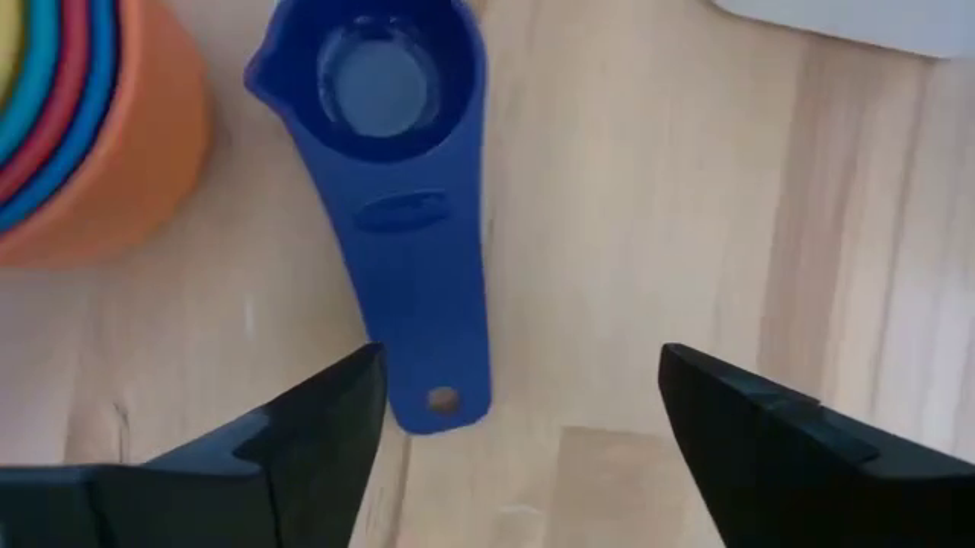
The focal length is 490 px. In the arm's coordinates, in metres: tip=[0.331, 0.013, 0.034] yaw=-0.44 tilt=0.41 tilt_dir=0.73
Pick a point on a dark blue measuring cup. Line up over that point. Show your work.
Dark blue measuring cup: pixel (367, 67)
Where the gripper would land: (493, 337)
Gap right in the image ~ -0.038 m
Gap up in the image ~ 0.077 m
Image right, in the arm's axes = (cos(yaw), sin(yaw)) = (cos(-0.44), sin(-0.44)) = (0.905, -0.426)
Image up, in the arm's axes = (-sin(yaw), cos(yaw)) = (0.426, 0.905)
Move = gap right * image right + gap up * image up = -0.038 * (0.905, -0.426) + 0.077 * (0.426, 0.905) = (-0.002, 0.086) m
Target = tip + move = (0.331, 0.013) + (-0.002, 0.086) = (0.329, 0.099) m
Length of the move = sqrt((-0.002)**2 + 0.086**2) = 0.086 m
Lined up before the move (within 0.02 m)? 0.086 >= 0.02, so no
